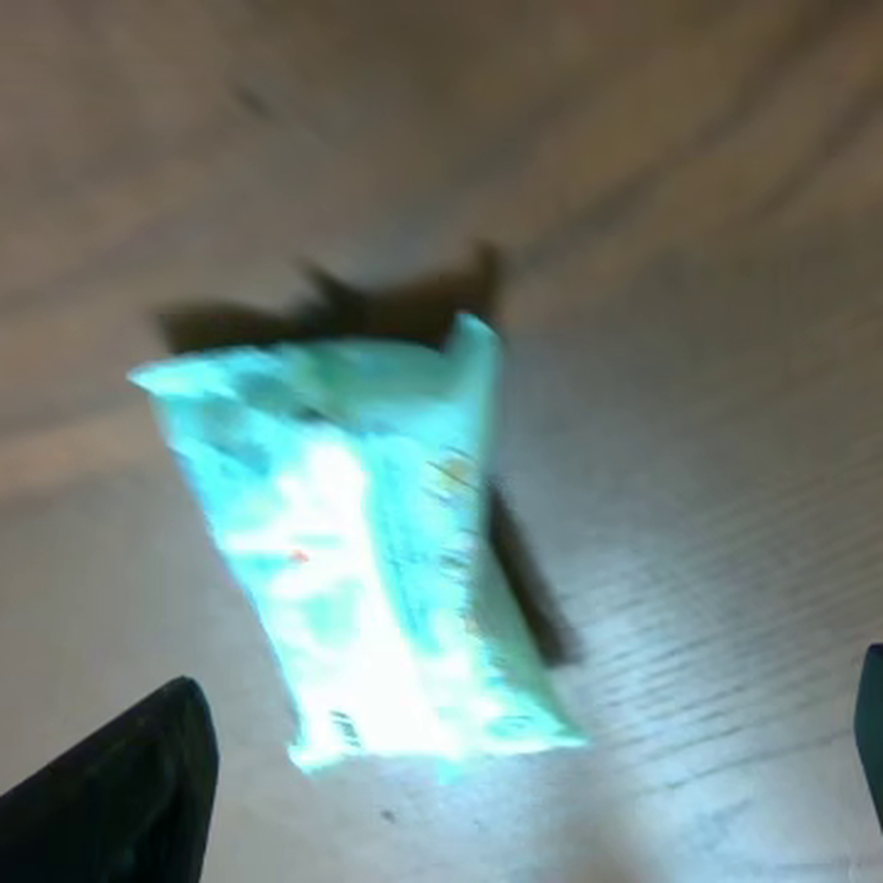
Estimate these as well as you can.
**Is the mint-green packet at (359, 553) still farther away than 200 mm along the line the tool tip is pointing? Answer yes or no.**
No

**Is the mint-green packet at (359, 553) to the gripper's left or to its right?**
Left

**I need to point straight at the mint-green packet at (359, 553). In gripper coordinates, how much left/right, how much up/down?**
Left: 35 mm, then down: 29 mm

